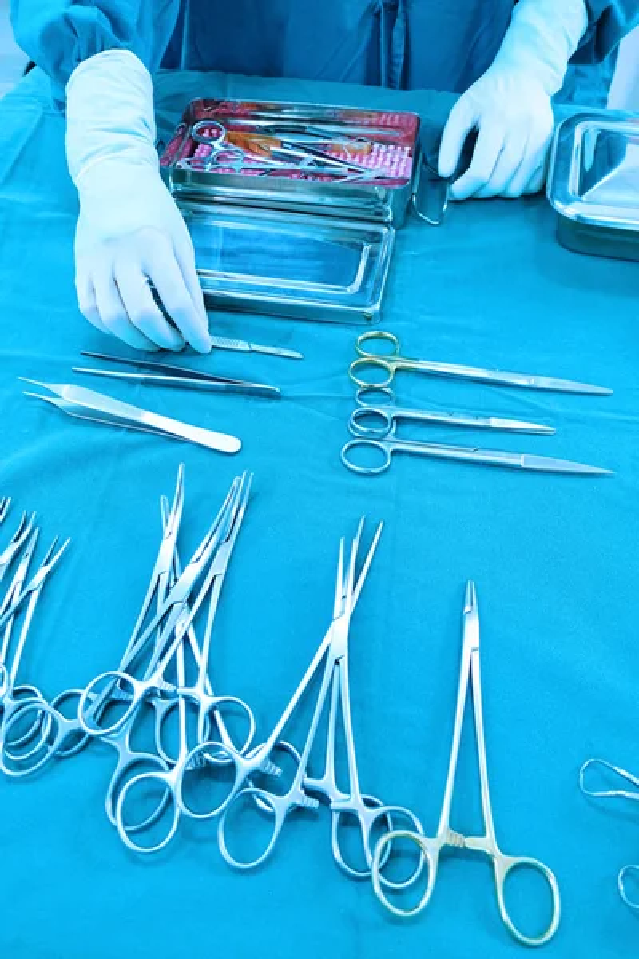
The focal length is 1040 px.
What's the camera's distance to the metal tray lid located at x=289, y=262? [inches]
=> 25.6 in
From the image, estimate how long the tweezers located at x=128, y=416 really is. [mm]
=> 127 mm
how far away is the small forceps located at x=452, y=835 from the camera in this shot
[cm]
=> 44.0 cm
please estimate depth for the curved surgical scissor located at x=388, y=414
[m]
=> 0.572 m
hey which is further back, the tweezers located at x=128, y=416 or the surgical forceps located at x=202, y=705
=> The tweezers
